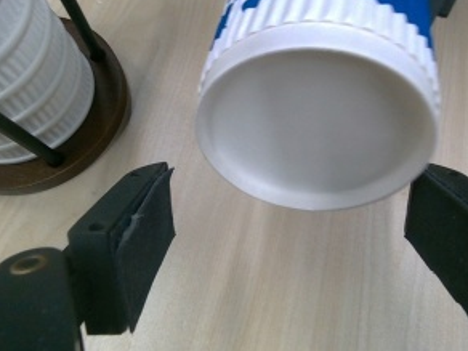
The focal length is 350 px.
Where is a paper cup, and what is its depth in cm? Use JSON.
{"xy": [316, 122], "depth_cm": 7.8}
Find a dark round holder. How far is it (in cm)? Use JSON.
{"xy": [31, 177], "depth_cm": 17.1}
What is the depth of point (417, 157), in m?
0.080
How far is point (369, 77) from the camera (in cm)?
6.6
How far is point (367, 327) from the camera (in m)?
0.167
